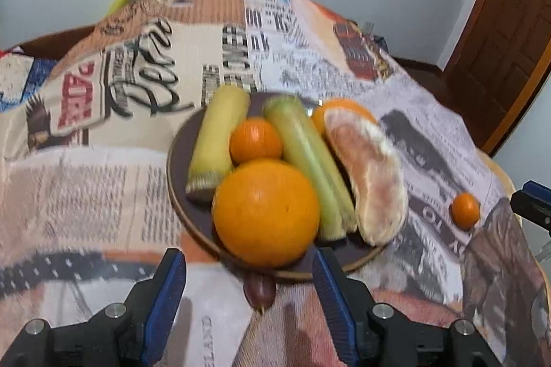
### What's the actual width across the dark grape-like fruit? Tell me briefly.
Looks like 0.019 m.

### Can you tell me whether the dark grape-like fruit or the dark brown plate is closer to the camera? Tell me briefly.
The dark grape-like fruit is in front.

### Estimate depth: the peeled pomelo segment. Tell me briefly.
Looks like 0.196 m.

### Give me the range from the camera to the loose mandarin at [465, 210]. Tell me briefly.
Roughly 0.217 m from the viewpoint.

